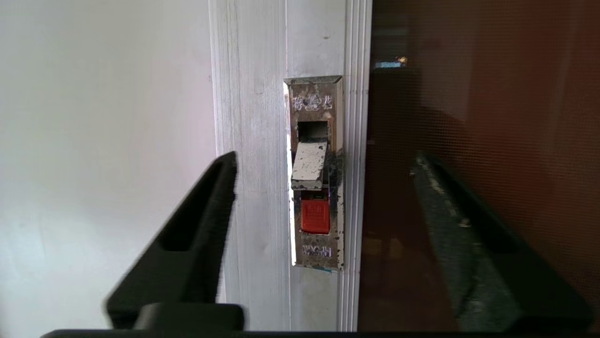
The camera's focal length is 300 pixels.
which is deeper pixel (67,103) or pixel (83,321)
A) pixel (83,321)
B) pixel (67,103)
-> A) pixel (83,321)
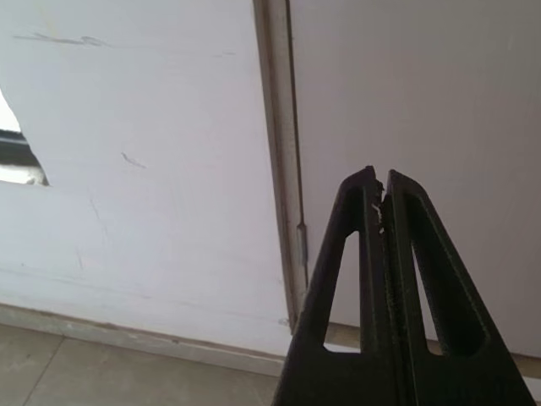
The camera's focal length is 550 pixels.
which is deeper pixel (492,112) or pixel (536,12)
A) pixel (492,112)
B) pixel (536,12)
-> A) pixel (492,112)
